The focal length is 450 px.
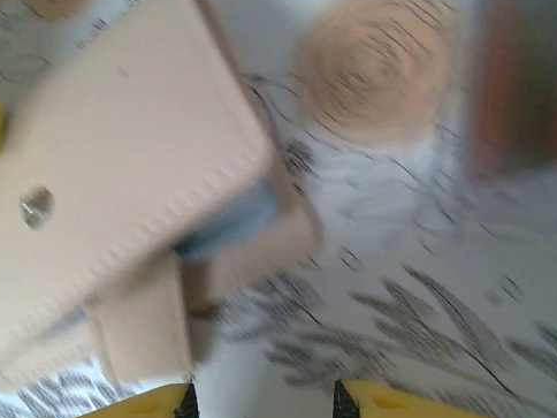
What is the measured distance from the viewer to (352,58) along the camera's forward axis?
4.44 inches

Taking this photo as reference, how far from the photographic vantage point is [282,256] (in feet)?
0.354

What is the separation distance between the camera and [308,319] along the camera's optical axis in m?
0.107

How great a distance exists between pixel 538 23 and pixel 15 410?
0.171 m

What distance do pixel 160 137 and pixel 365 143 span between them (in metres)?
0.050

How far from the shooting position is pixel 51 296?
0.087 m

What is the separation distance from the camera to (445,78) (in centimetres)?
10.6

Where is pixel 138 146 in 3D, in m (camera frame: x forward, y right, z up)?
(0.086, -0.027, 0.012)

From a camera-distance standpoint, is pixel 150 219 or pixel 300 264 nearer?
pixel 150 219

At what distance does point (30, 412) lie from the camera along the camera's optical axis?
12.6cm

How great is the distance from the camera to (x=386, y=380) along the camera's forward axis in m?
0.100

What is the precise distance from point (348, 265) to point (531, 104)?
5.3 cm

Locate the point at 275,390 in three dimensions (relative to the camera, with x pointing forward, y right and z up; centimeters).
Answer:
(10.7, -0.1, -4.4)

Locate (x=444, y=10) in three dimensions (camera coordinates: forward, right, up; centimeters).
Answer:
(10.8, 3.9, 4.6)

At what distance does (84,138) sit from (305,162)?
0.051 meters

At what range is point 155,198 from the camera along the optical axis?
0.080 meters

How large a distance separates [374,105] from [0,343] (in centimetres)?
9.9

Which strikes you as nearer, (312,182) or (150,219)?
(150,219)

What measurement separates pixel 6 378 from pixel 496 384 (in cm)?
13.2

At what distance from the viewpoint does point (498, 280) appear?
3.82 inches
